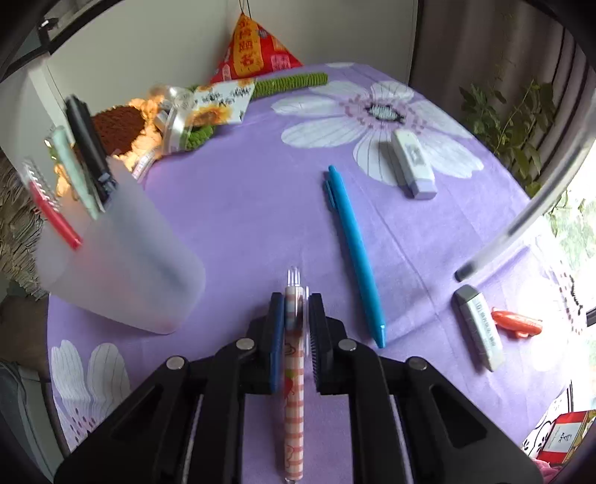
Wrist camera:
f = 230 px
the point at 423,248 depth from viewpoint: 14 cm
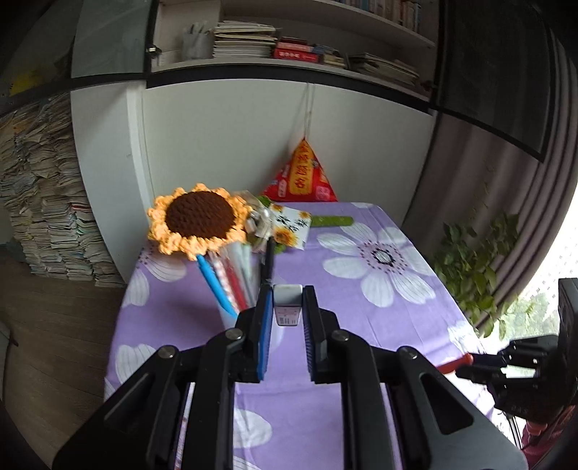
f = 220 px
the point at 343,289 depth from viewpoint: 35 cm
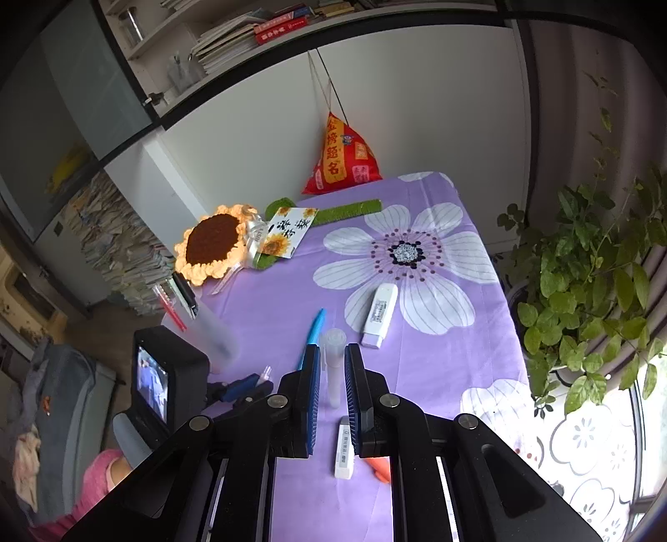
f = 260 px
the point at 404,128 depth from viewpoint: 55 cm
